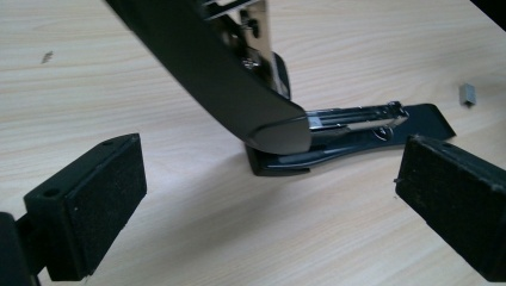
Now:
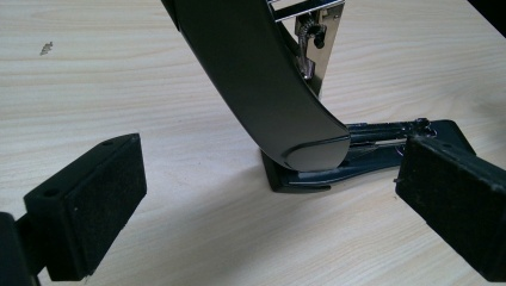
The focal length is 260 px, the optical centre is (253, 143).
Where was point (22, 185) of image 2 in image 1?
[30, 176]
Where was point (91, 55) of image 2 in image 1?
[87, 61]
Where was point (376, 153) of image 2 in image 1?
[353, 136]
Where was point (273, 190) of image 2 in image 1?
[255, 173]
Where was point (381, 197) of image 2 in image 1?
[360, 178]
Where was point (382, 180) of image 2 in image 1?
[361, 162]
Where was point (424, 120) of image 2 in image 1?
[396, 104]
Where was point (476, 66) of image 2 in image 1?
[463, 50]
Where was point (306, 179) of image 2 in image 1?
[285, 163]
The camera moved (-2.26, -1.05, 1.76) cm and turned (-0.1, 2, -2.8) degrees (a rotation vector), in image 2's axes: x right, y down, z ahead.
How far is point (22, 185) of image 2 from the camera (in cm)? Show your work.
Same point in image 1: (30, 176)
Lens distortion: small
Without the rotation = (30, 176) rotated by (0.1, -2, 2.8) degrees = (12, 165)
Parallax in y = 165 - 185 = -20 px
Pixels from centre = 165 - 143 = 22 px
Depth = (focal length * move down - pixels from centre * move ahead) / parallax = (260 * (-1.05) - 22 * 1.76) / (-20) = (-273 - 38.72) / (-20) = -311.72 / (-20) = 15.6 cm
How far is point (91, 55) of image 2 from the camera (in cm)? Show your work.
Same point in image 1: (87, 61)
Lens distortion: small
Without the rotation = (87, 61) rotated by (0.1, -2, 2.8) degrees = (78, 50)
Parallax in x = 78 - 91 = -13 px
Pixels from centre = 78 - 253 = -175 px
Depth = (focal length * move right - pixels from centre * move ahead) / parallax = (260 * (-2.26) - (-175) * 1.76) / (-13) = (-587.6 - (-308)) / (-13) = -279.6 / (-13) = 21.5 cm
